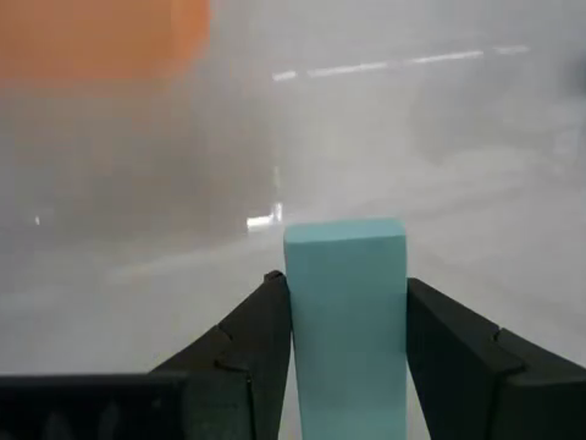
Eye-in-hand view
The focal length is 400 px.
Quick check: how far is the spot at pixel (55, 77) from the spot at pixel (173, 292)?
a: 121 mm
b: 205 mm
a
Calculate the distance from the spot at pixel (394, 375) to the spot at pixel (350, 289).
26 mm
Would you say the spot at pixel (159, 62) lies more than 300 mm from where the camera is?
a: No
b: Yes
a
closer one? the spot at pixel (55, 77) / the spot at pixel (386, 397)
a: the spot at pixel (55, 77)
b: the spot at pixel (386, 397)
b
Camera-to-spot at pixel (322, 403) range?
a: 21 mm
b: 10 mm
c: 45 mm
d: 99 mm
d
